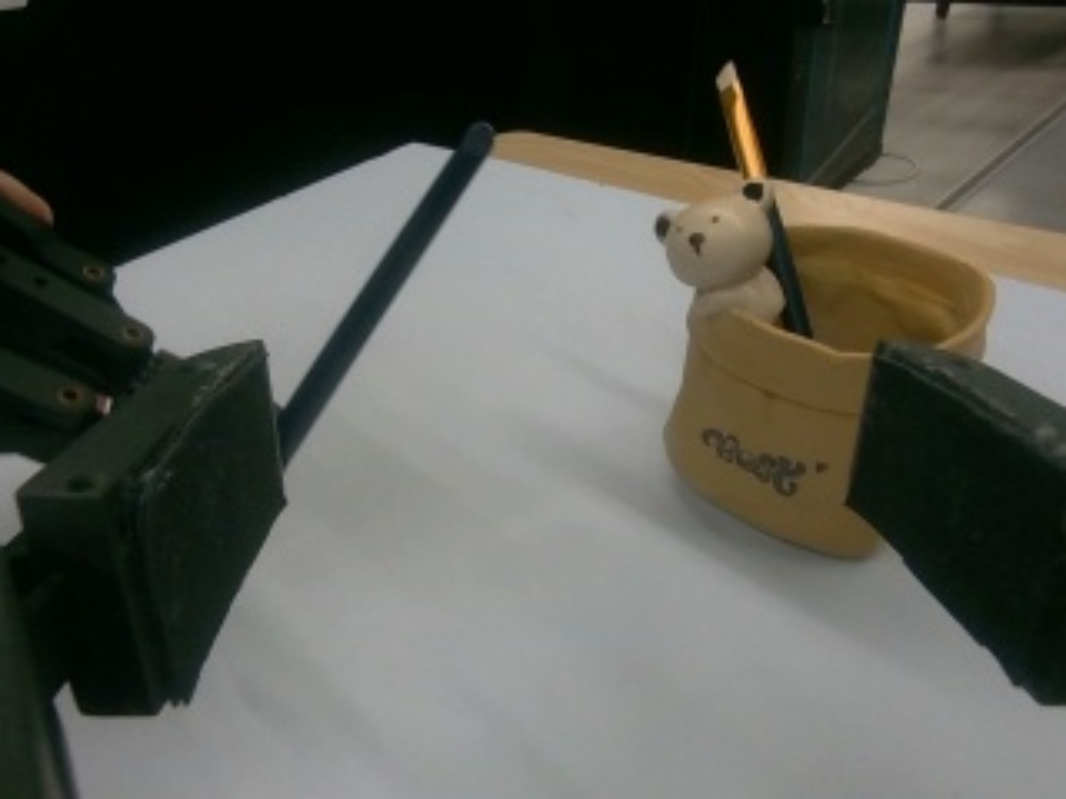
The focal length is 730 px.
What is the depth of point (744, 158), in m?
0.22
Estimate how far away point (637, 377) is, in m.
0.31
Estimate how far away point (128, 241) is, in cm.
104.1
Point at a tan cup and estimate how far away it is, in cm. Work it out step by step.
Position in the image: (764, 421)
Edge pixels: (740, 514), (891, 236)
Size in pixels = √((891 − 740)² + (514 − 236)²) = 316 px
Real size ≈ 9.6 cm
Depth = focal length × real size / size in pixels = 730 × 9.6 / 316 = 22.2 cm
